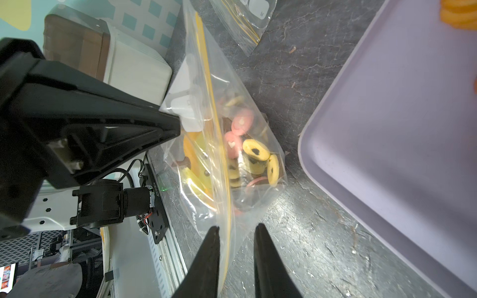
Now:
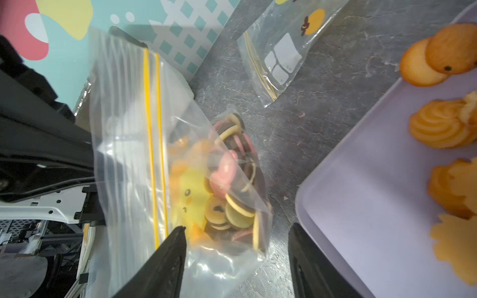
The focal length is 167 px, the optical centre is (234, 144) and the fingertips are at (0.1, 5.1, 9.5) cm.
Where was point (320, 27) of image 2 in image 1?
out of view
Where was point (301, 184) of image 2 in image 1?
[302, 132]
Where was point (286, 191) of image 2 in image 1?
[287, 144]
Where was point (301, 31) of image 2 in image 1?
out of view
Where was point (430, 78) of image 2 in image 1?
out of view
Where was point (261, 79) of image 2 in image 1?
[238, 21]
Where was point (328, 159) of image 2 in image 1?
[334, 87]
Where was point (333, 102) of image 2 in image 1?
[328, 20]
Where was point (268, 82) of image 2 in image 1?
[247, 21]
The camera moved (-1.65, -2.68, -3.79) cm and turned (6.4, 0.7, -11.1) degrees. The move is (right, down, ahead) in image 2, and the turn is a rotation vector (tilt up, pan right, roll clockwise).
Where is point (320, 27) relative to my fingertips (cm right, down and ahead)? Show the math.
Same point in image 1: out of view, so can't triangulate
Depth by eye ≈ 20.6 cm
Right of the camera ≈ 10.7 cm
Down from the camera ≈ -13.5 cm
From the fingertips = (right, down, depth) - fingertips = (10.7, -13.5, 20.6) - (0.1, 5.1, 9.5) = (10.6, -18.6, 11.1) cm
If I closed now, would that point be between the fingertips? no
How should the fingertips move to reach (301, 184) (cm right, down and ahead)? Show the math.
Same point in image 1: (302, 132)
Lens distortion: small, but non-square pixels can throw off triangulation
Depth by eye ≈ 20.3 cm
Right of the camera ≈ 8.2 cm
Down from the camera ≈ 4.6 cm
From the fingertips = (right, down, depth) - fingertips = (8.2, 4.6, 20.3) - (0.1, 5.1, 9.5) = (8.1, -0.5, 10.8) cm
If I closed now, would that point be between the fingertips? no
